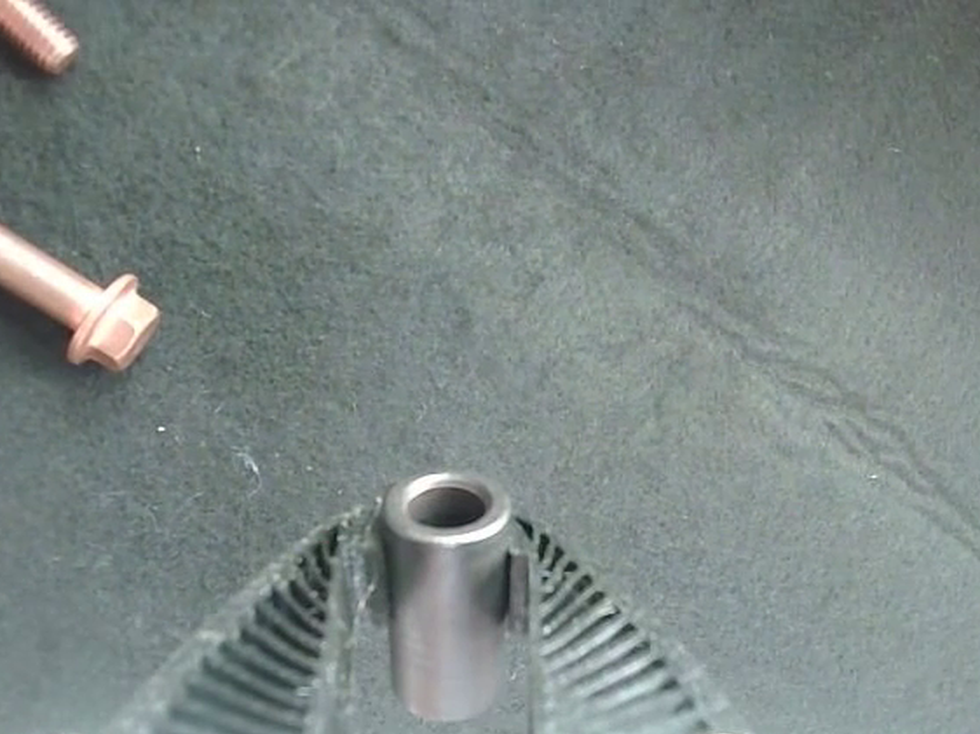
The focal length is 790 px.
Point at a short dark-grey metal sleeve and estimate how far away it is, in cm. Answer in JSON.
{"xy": [447, 612], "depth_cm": 11.9}
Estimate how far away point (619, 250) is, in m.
0.22
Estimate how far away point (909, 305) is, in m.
0.27
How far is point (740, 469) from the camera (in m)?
0.24
